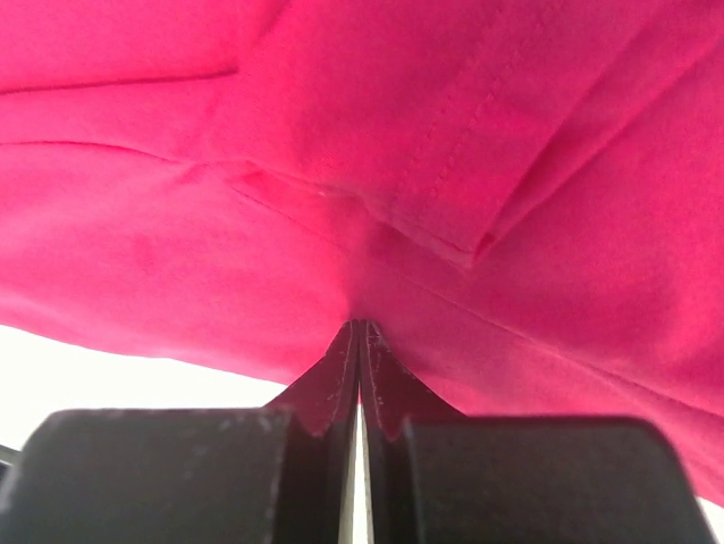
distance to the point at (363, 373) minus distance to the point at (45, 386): -0.184 m
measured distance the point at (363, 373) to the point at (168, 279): 0.099 m
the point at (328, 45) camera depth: 0.098 m
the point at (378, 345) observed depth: 0.117 m
